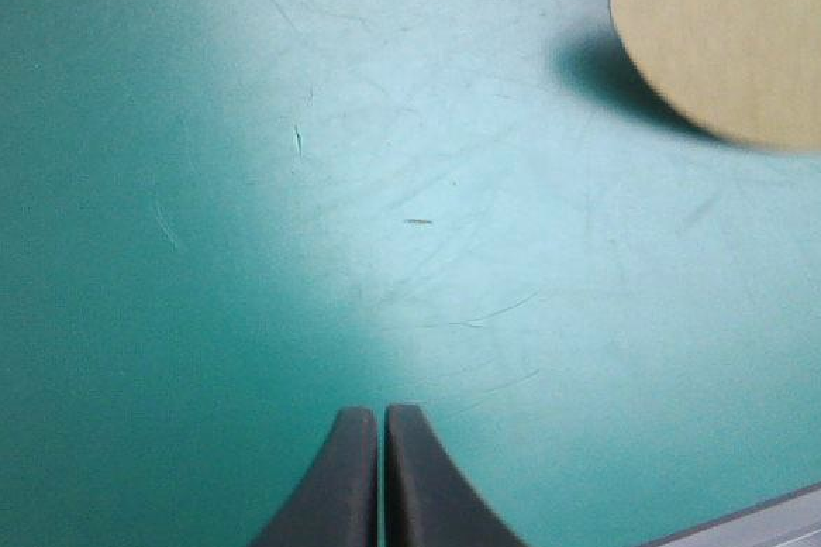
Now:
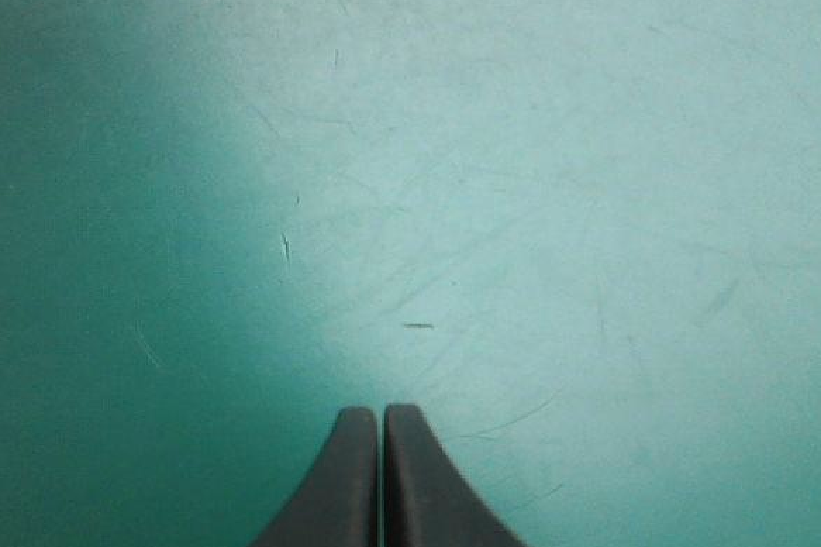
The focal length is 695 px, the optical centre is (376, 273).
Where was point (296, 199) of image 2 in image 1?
[309, 94]
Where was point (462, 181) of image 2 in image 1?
[469, 84]
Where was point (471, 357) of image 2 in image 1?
[465, 252]
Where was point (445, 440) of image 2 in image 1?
[437, 326]
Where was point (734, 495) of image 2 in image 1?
[692, 386]
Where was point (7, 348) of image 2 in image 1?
[36, 221]
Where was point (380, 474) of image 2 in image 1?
on the gripper
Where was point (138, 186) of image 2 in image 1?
[158, 72]
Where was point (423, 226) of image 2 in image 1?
[428, 127]
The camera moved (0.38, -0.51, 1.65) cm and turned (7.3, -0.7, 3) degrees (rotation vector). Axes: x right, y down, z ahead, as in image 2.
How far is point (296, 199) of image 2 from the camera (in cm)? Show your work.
In image 1: (309, 94)
Lens distortion: small
Without the rotation = (309, 94) rotated by (-7.3, 0.7, -3) degrees = (312, 189)
Shift in x = 312 − 296 = 16 px
Pixels from centre = 312 − 376 = -64 px
Depth = (focal length × move right − pixels from centre × move ahead) / shift = (695 × 0.38 − (-64) × 1.65) / 16 = (264.1 − (-105.6)) / 16 = 369.7 / 16 = 23.1 cm
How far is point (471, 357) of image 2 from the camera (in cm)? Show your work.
In image 1: (465, 252)
Lens distortion: small
Without the rotation = (465, 252) rotated by (-7.3, 0.7, -3) degrees = (475, 336)
Shift in y = 336 − 357 = -21 px
Pixels from centre = 336 − 273 = 63 px
Depth = (focal length × move down − pixels from centre × move ahead) / shift = (695 × (-0.51) − 63 × 1.65) / (-21) = (-354.45 − 103.95) / (-21) = -458.4 / (-21) = 21.8 cm
